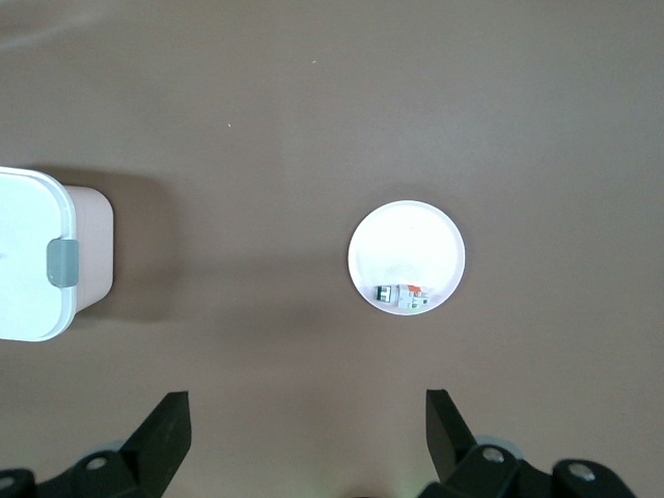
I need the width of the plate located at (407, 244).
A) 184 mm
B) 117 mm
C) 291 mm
A
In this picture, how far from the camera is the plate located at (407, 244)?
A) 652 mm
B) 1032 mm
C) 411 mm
A
